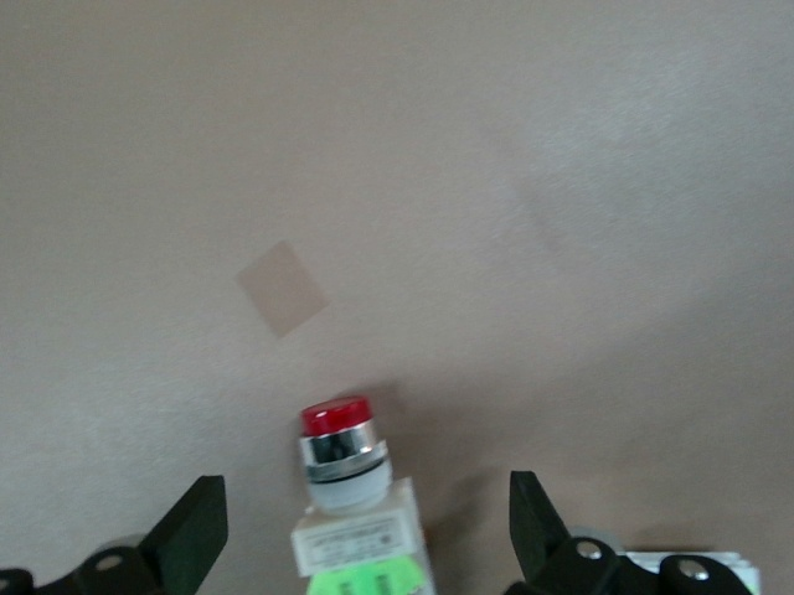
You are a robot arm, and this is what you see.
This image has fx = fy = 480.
The separation between the fingertips and the red cap measures 0.030 m.
